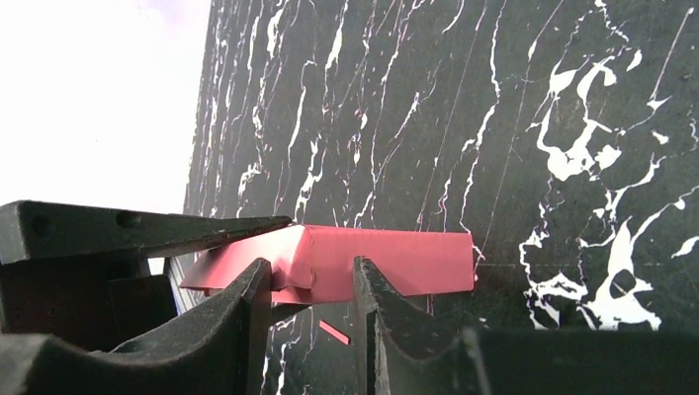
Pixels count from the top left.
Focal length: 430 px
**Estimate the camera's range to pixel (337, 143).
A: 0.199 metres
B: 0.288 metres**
B: 0.288 metres

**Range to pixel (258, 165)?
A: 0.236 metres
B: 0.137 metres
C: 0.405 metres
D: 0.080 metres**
C: 0.405 metres

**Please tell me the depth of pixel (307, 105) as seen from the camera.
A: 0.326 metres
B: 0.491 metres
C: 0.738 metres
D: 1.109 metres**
A: 0.326 metres

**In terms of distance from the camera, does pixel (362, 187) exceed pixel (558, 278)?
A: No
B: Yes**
B: Yes

